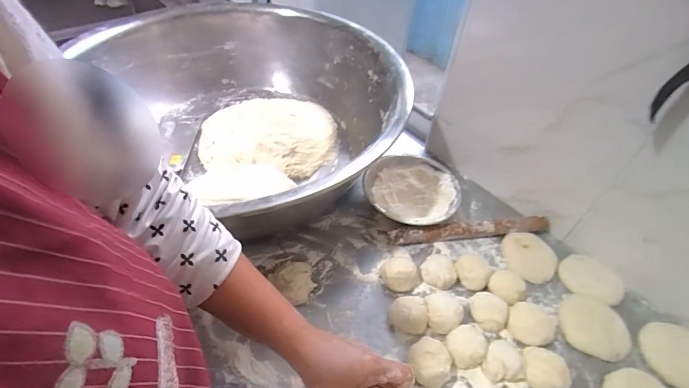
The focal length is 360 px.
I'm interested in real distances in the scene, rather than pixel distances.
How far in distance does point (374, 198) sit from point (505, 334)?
0.954ft

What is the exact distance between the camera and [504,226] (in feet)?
2.080

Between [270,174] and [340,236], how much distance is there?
17.9cm

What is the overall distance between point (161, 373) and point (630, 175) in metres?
0.616

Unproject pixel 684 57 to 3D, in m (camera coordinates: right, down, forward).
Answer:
(0.403, -0.162, 0.428)

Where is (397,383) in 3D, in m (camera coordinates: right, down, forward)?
(0.055, 0.198, 0.376)

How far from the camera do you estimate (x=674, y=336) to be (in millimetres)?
527

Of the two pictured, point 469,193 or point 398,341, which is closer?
point 398,341

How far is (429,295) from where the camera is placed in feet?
1.816

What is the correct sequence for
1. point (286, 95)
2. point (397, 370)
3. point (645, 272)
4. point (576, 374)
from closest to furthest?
point (397, 370)
point (576, 374)
point (645, 272)
point (286, 95)

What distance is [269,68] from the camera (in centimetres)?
87.5

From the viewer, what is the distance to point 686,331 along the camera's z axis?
0.535 metres

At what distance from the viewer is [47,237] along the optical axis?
0.168m

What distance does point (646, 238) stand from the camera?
545mm

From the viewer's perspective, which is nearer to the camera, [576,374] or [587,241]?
[576,374]

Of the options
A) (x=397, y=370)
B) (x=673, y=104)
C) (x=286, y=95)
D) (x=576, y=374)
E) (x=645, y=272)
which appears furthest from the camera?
(x=286, y=95)

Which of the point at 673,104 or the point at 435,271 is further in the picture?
the point at 435,271

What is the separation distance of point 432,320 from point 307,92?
2.015 feet

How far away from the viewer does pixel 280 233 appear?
2.078 feet

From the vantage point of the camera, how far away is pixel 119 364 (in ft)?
0.607

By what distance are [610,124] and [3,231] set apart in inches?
25.47

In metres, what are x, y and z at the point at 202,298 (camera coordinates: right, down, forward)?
(-0.133, 0.097, 0.337)

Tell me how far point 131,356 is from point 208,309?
166mm
